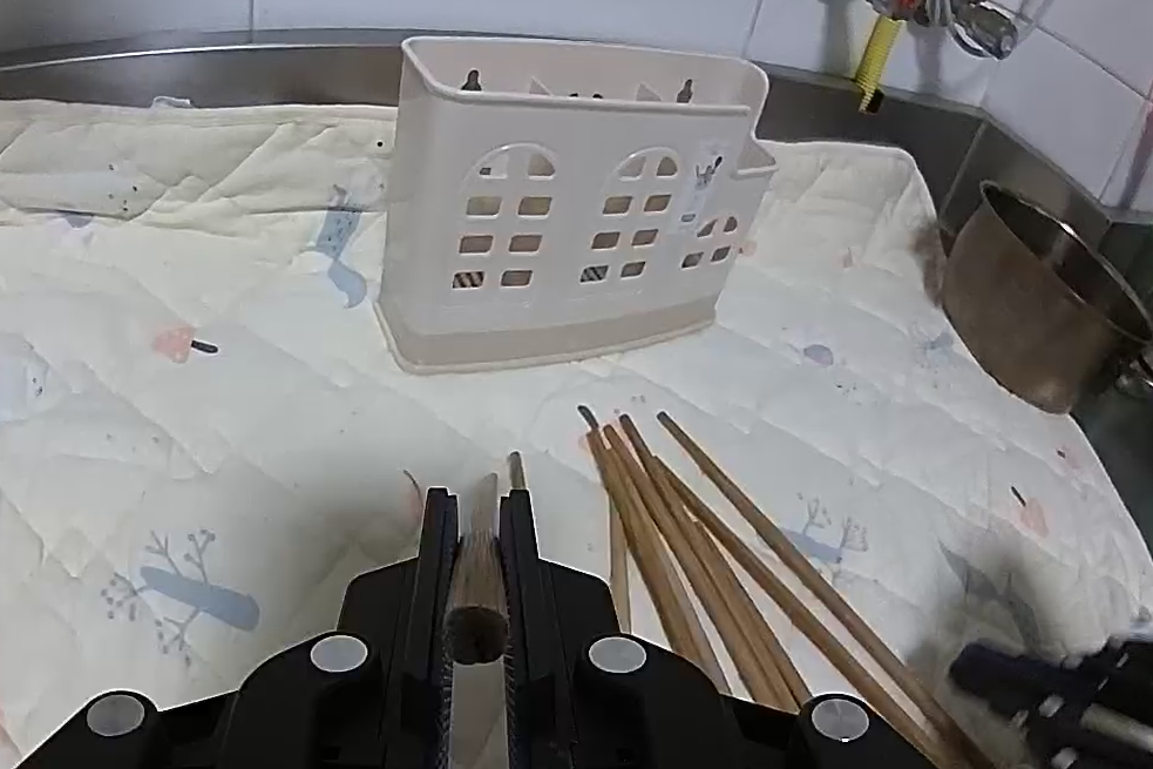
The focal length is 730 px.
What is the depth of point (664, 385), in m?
0.365
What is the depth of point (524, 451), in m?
0.318
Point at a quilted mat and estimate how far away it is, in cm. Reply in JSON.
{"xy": [63, 323], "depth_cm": 31.5}
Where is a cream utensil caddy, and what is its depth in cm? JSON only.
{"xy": [574, 206], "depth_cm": 30.2}
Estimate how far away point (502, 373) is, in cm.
35.2
